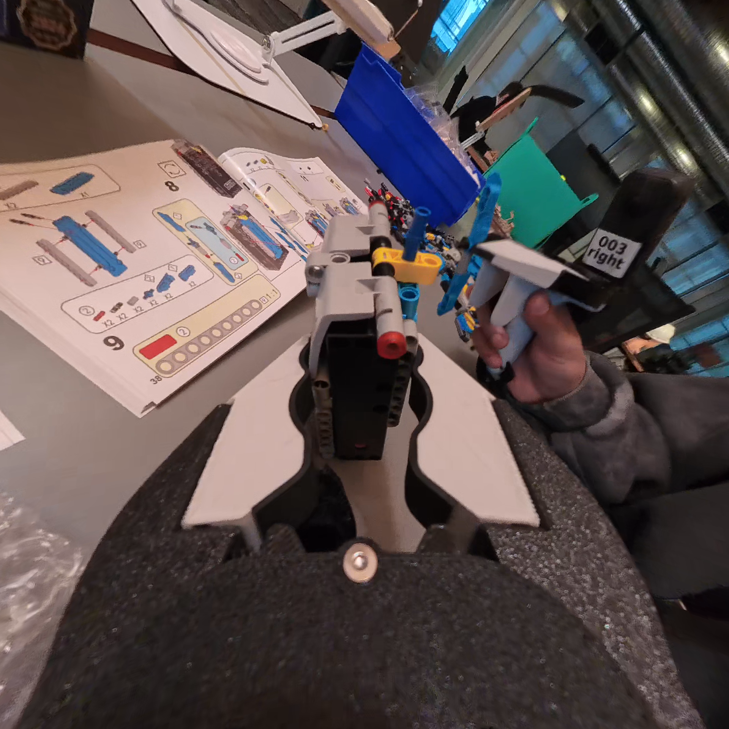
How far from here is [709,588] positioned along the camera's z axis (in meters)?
0.24

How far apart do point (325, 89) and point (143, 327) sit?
68.3 centimetres

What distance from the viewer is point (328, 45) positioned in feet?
2.10

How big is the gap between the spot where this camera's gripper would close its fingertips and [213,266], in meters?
0.10

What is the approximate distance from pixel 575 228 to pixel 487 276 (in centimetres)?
342.1

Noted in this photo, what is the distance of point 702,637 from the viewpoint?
24.1 centimetres

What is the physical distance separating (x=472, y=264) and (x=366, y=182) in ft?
0.86

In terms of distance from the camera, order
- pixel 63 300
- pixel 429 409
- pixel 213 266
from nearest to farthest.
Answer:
pixel 429 409
pixel 63 300
pixel 213 266

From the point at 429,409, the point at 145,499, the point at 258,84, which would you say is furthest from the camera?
the point at 258,84

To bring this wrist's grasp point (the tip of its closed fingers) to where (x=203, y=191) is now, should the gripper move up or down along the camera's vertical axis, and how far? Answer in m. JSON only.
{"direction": "up", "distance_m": 0.098}

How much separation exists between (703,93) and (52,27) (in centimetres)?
626.4

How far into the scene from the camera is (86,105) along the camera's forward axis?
0.20 metres

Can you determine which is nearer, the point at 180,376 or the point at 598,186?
the point at 180,376

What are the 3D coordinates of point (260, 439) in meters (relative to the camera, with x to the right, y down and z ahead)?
(-0.027, 0.020, 0.079)

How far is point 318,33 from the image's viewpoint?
1.278 feet

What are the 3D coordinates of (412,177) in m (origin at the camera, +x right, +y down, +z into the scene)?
(0.084, -0.326, 0.534)

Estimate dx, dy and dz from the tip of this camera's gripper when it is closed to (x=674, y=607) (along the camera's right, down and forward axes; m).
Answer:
(0.261, 0.219, 0.105)

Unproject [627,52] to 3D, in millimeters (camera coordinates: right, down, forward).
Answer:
(3628, -4298, 4220)

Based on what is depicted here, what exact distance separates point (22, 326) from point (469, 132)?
11.157ft

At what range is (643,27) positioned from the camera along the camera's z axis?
152.53 inches

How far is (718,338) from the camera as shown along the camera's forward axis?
491.9 centimetres

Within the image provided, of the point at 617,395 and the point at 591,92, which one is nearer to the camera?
the point at 617,395

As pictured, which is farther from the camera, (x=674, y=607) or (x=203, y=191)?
(x=674, y=607)

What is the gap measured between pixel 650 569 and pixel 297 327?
14.51 inches

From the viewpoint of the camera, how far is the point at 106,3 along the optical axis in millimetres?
265

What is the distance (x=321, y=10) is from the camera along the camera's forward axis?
1437 mm

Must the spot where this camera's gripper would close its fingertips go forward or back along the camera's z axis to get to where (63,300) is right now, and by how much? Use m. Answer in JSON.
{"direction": "back", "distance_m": 0.023}
